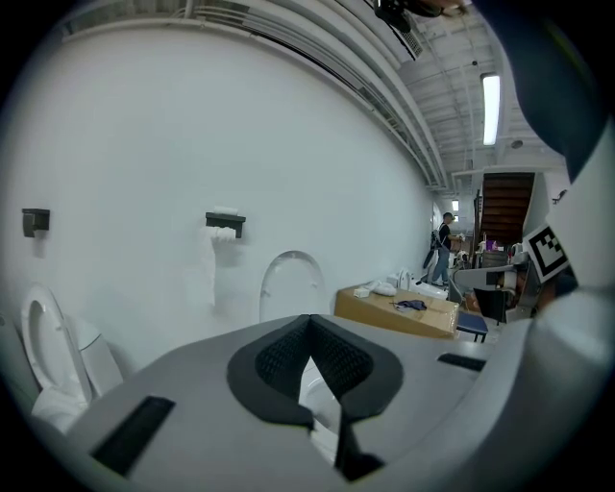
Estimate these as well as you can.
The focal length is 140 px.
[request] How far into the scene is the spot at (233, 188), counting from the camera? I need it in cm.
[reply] 63.5
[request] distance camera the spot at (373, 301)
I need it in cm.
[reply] 89.9
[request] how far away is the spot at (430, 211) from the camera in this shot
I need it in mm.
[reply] 2863
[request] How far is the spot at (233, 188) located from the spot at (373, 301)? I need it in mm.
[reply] 1068
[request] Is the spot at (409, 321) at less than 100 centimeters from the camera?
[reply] yep
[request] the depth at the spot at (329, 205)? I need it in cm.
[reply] 98.3
